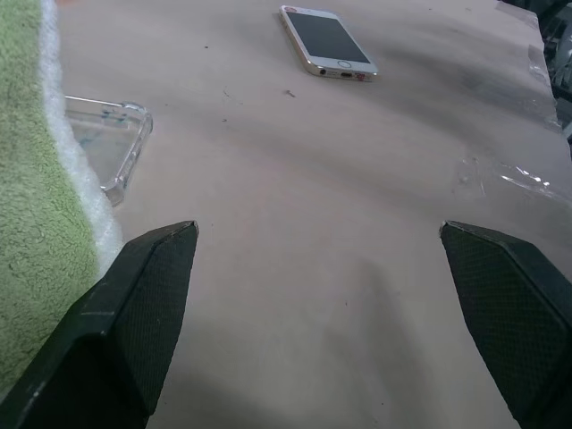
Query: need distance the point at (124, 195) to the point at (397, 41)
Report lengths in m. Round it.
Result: Approximately 0.28 metres.
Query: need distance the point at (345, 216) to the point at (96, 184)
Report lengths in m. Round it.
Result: Approximately 0.09 metres.
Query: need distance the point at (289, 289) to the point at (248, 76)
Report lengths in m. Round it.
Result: Approximately 0.14 metres.
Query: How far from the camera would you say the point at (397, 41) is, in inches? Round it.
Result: Approximately 12 inches.
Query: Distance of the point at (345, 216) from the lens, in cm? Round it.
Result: Approximately 15 centimetres.
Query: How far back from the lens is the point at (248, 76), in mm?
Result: Approximately 208 millimetres.
